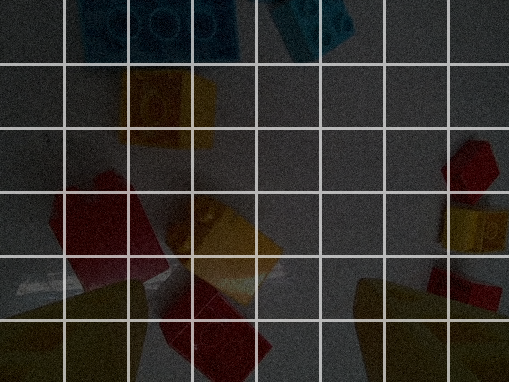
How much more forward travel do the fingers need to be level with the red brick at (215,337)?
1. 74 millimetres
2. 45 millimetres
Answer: 2
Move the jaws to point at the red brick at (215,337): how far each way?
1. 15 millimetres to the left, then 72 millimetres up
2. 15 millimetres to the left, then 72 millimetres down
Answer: 2
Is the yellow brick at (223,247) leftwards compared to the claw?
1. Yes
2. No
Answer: 1
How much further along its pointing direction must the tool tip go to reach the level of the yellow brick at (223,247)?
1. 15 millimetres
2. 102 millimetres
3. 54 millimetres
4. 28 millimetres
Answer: 3
